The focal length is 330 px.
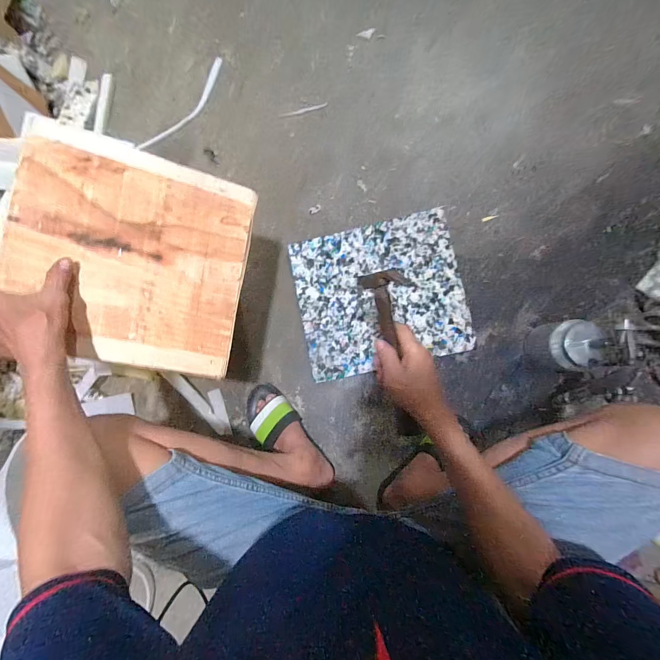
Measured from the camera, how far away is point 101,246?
430 mm

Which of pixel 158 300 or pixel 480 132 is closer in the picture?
pixel 158 300

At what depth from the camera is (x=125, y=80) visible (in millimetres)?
878

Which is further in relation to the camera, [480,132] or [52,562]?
[480,132]

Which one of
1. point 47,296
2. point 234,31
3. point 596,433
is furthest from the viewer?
point 234,31

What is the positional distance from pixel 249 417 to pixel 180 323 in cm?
32.1

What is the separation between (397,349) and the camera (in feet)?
1.447

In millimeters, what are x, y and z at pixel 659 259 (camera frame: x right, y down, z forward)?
(695, -145, 755)

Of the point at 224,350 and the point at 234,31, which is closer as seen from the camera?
the point at 224,350

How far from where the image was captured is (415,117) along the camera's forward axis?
32.81 inches

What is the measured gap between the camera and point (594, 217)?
31.53 inches

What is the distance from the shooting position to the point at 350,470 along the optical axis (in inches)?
28.26

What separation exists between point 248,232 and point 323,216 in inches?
13.30

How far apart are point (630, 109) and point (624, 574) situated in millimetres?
987

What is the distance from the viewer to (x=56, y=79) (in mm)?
851

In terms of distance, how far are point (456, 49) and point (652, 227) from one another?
61.1 cm

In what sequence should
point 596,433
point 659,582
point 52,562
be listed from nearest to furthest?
point 52,562 < point 596,433 < point 659,582

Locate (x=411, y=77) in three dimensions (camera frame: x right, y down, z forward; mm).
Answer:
(196, -616, 851)

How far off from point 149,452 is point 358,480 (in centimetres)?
46.1

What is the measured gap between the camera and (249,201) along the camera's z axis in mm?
517

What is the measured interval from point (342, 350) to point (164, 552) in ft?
1.590

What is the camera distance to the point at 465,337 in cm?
74.0

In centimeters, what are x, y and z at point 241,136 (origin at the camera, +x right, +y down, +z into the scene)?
(-22.6, -48.4, 83.6)
